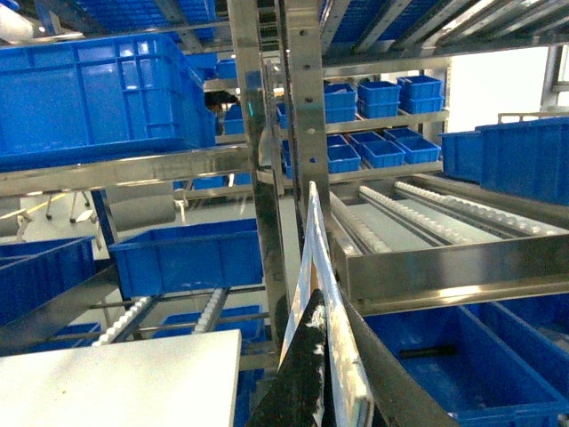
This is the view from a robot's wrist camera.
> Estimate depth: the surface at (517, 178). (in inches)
33 in.
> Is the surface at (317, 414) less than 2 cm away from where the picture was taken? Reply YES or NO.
NO.
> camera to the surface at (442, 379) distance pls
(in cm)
104 cm.
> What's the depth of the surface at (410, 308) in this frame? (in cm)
58 cm.
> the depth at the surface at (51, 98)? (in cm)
54 cm.
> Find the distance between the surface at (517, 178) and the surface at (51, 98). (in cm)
95 cm.
